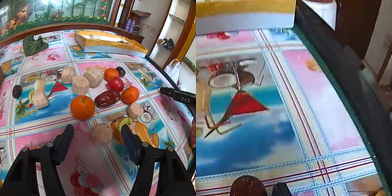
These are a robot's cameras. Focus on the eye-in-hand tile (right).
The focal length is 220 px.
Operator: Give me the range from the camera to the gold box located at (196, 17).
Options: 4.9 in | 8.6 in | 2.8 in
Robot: 8.6 in
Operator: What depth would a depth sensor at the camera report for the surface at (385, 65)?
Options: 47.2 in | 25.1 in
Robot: 47.2 in
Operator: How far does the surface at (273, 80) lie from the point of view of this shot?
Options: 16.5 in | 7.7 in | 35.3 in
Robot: 7.7 in
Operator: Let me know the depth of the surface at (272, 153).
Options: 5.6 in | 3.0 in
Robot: 5.6 in
